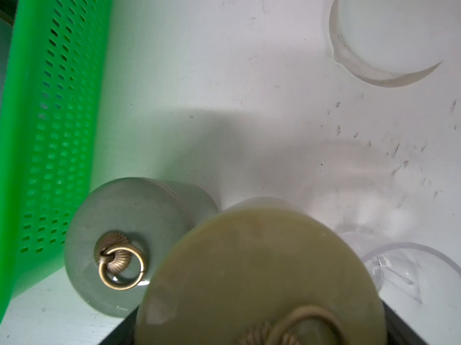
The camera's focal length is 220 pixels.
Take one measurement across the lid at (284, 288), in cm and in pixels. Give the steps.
Actual size ≈ 7.0 cm
Opposite edges: (147, 288), (374, 288)
Apparent size = 374 − 147 = 227 px
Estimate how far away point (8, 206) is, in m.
0.12
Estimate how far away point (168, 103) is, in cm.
22.3
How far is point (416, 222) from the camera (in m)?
0.21
